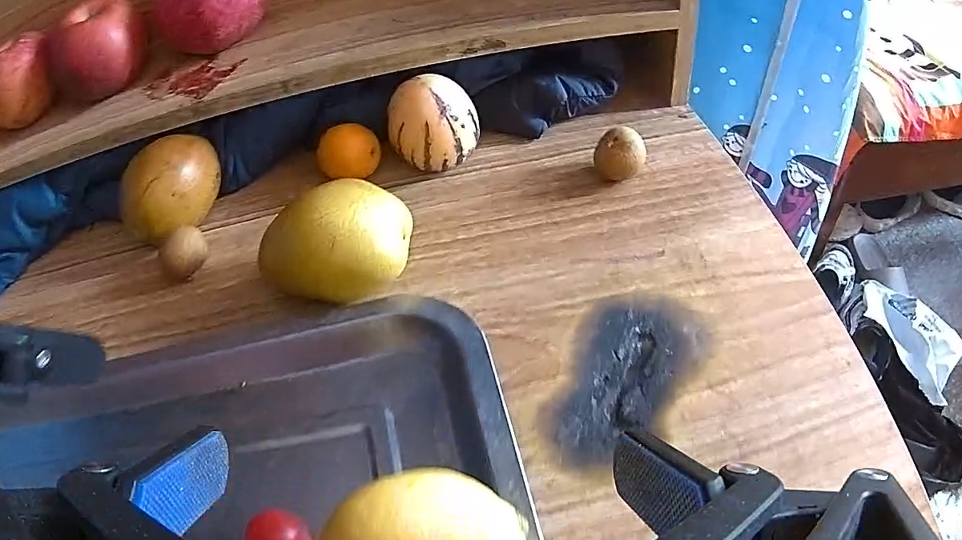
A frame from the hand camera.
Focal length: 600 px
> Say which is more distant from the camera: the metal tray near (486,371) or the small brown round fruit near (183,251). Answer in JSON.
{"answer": "small brown round fruit"}
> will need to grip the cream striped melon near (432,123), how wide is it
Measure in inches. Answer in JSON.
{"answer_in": 1.9}
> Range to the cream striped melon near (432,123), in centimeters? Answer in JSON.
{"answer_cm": 29.8}
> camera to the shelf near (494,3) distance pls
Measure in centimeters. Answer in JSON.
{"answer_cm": 31.3}
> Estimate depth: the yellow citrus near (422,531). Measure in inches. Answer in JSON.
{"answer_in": 6.1}
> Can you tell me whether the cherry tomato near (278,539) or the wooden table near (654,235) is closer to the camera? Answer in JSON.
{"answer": "cherry tomato"}
